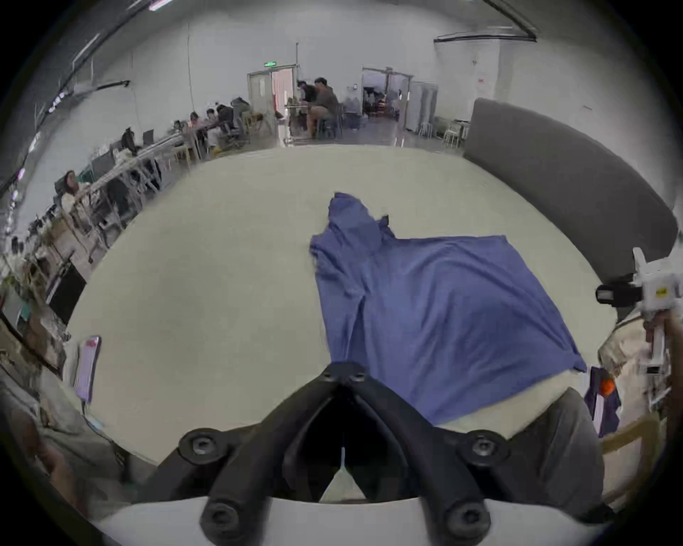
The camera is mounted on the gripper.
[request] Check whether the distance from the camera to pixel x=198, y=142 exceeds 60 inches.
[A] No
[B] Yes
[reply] B
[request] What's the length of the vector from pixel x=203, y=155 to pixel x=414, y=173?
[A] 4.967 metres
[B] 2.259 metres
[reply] A
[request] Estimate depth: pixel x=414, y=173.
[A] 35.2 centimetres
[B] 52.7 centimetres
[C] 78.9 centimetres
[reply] C
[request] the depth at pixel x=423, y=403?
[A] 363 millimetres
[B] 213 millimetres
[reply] B
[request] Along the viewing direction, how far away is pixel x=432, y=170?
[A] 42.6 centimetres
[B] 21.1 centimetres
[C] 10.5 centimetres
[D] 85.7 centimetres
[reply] D
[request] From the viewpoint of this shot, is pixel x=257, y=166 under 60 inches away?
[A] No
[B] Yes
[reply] B
